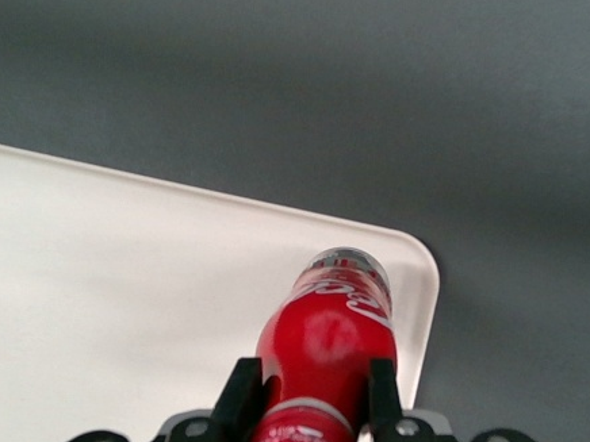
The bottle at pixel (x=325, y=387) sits 14.5 cm from the camera.
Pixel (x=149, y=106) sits 37.8 cm from the camera.
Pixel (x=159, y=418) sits 37.6 cm from the camera.
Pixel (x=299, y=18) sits 36.0 cm from the camera.
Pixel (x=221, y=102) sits 36.9 cm from the camera.
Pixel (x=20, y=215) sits 39.5 cm from the camera.
